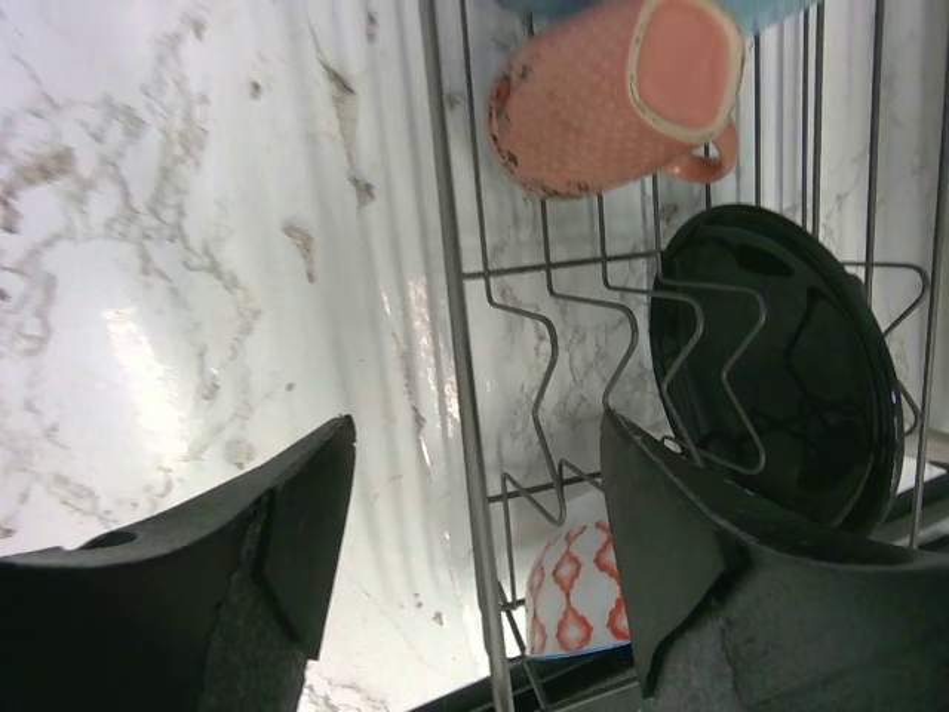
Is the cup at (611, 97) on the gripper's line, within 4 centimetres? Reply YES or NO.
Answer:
NO
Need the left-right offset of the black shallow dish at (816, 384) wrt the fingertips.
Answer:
Close to 12.8 centimetres right.
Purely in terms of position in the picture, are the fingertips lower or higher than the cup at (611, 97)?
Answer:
In the picture, the fingertips appear lower than the cup at (611, 97).
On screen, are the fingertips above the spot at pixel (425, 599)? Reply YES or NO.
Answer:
YES.
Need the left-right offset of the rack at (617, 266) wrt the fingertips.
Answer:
From here, 7.3 centimetres right.
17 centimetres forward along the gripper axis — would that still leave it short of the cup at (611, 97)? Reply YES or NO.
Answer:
NO
